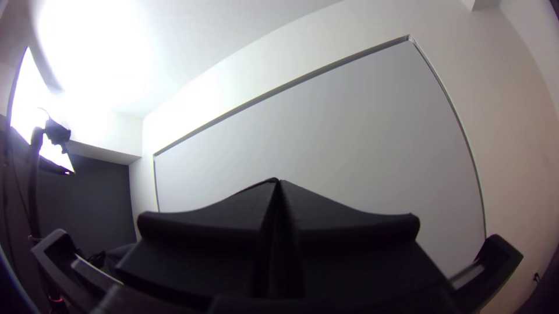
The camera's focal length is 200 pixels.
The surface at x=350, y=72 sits 86.1 cm from the camera.
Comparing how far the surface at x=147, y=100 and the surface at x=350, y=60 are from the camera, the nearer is the surface at x=350, y=60.
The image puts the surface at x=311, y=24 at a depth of 98.5 cm.
